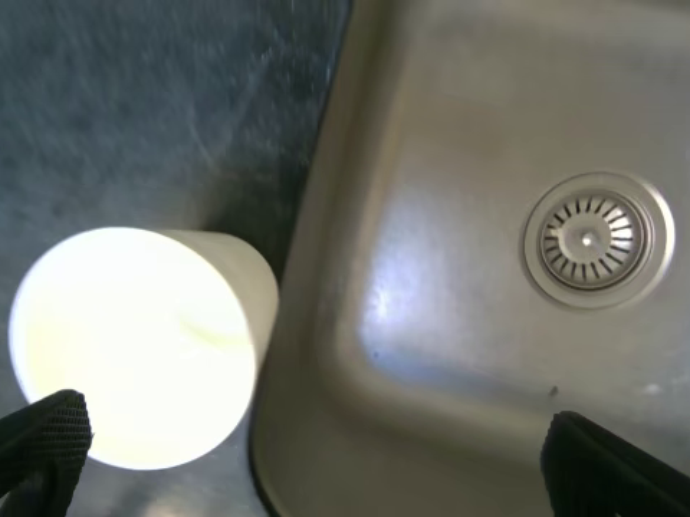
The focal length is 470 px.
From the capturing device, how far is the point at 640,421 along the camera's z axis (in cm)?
21.7

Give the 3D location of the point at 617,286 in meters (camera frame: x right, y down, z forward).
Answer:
(0.117, 0.012, 0.210)

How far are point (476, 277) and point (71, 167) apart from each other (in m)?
0.193

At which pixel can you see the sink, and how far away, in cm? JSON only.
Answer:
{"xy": [476, 361], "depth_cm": 21.6}

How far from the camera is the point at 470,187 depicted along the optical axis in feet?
0.679

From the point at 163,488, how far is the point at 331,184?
0.567 feet

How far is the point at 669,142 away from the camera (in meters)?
0.202

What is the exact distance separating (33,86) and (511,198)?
220 mm

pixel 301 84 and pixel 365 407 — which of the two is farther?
pixel 365 407

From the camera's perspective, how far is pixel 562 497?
0.094m

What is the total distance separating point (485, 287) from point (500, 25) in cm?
11.1

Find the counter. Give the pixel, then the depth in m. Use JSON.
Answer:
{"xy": [75, 115], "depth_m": 0.208}

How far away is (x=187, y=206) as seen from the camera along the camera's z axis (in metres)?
0.211

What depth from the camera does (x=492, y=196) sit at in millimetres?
207

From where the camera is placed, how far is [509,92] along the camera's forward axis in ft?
0.663

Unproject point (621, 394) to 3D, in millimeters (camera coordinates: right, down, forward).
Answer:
(123, 61, 216)

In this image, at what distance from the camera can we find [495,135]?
8.04 inches
